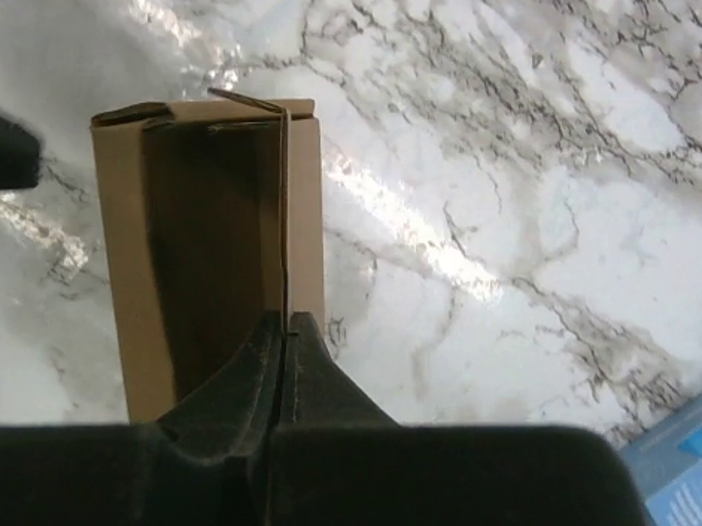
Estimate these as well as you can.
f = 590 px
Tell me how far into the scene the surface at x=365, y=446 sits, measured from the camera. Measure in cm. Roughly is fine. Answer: Approximately 3 centimeters
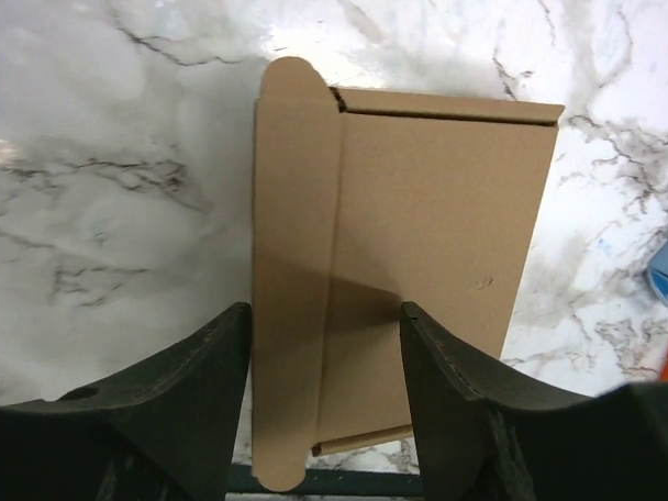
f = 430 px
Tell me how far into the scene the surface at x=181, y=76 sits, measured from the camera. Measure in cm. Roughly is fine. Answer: Approximately 13 centimeters
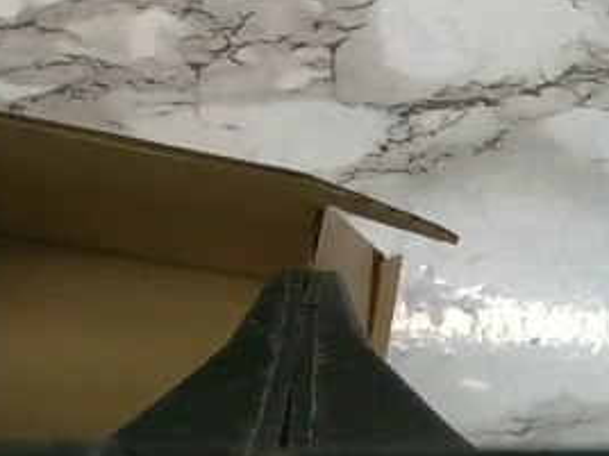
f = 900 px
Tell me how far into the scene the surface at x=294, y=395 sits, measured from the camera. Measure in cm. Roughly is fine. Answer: Approximately 10 centimeters
